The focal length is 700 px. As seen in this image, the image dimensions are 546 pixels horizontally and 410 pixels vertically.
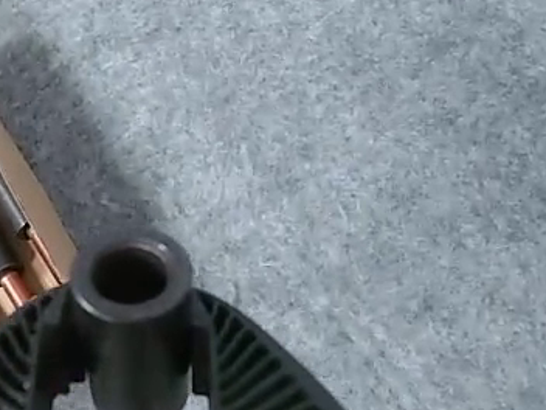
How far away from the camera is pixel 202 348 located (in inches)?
4.77

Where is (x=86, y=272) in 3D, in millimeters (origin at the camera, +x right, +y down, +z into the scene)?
(-31, 11, 114)

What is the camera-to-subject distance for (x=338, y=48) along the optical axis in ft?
1.018

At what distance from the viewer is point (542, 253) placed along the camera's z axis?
27.2 cm

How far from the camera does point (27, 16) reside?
1.159 feet

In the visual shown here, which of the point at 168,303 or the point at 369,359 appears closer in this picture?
the point at 168,303

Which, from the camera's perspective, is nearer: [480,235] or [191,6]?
[480,235]

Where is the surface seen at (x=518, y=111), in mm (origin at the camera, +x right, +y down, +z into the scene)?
(93, -36, 288)

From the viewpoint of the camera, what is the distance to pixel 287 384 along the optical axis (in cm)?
10.8

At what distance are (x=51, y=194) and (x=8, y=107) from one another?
5.6cm

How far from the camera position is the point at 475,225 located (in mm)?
279

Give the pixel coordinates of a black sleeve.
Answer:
(132, 303)

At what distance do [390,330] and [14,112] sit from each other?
0.207 meters

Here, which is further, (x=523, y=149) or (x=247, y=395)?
(x=523, y=149)

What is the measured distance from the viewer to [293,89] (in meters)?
0.309

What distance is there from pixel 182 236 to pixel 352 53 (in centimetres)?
10.7

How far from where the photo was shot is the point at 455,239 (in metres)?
0.279

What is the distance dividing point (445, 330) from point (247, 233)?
8.5cm
